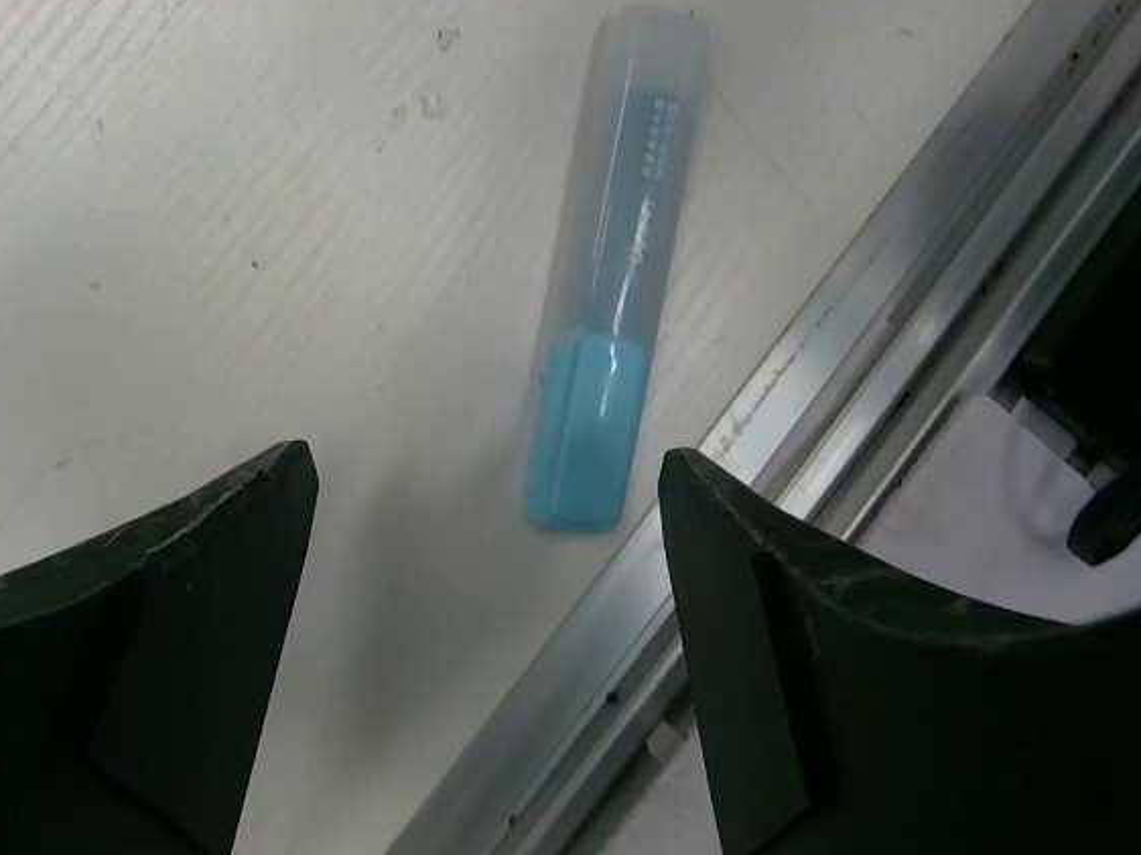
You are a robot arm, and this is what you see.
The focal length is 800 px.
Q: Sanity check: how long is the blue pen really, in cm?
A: 12.2
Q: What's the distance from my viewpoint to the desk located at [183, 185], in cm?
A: 17.6
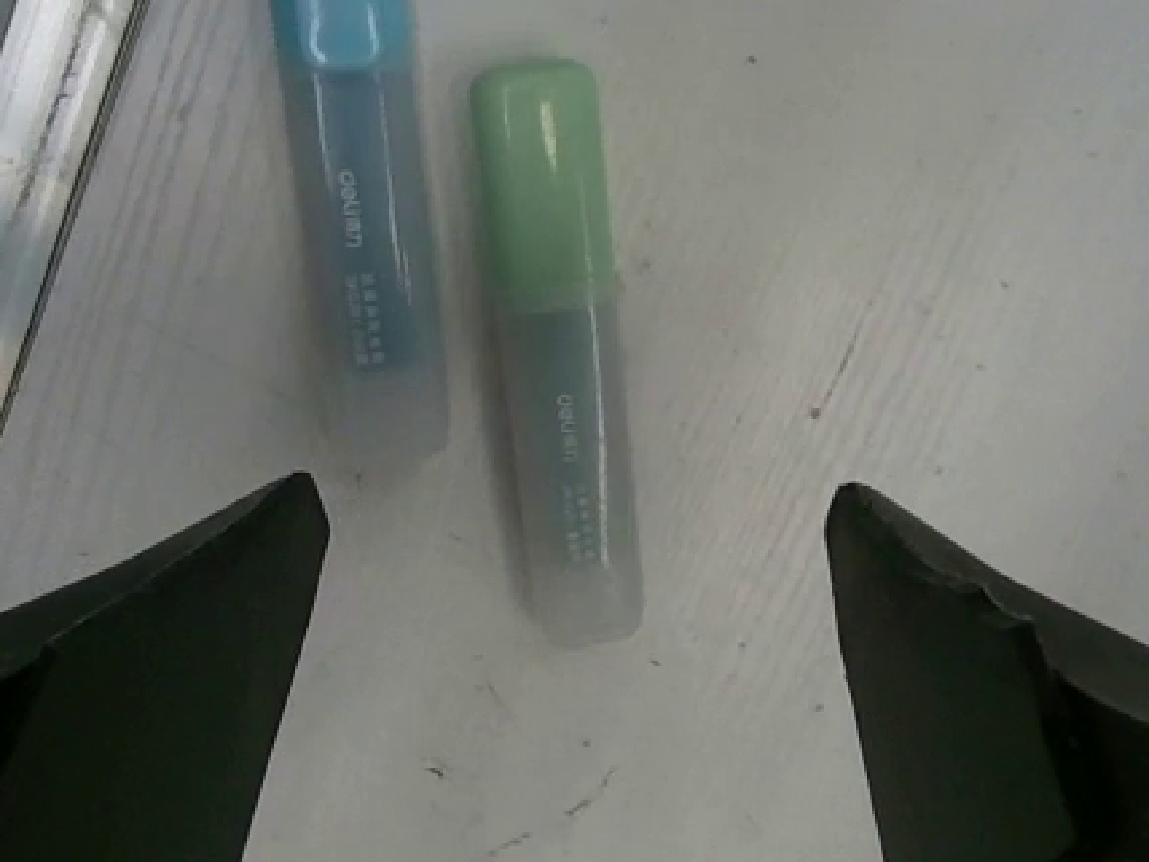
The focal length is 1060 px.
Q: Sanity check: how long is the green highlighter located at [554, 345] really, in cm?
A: 12.3
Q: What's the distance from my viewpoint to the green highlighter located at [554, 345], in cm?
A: 20.6
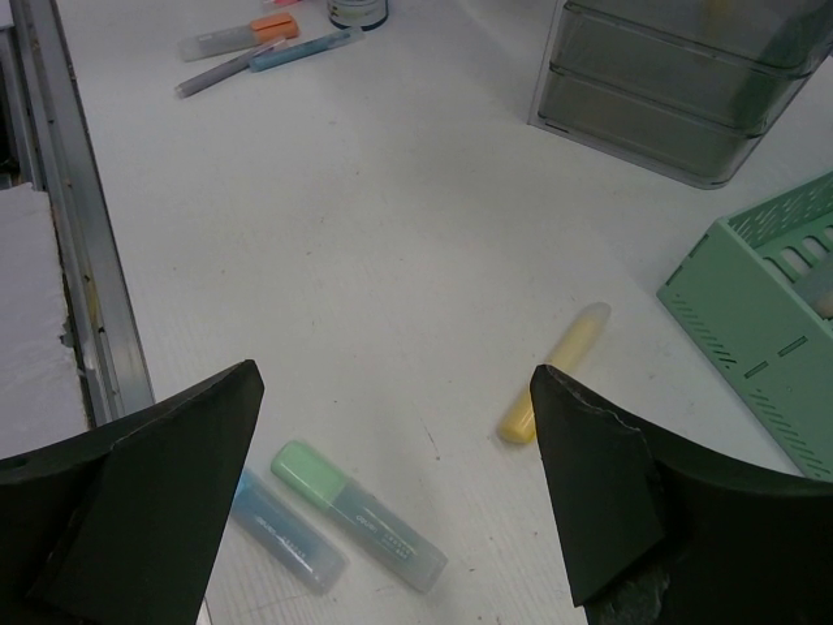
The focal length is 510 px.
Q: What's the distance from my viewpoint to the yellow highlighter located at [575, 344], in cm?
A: 35.4
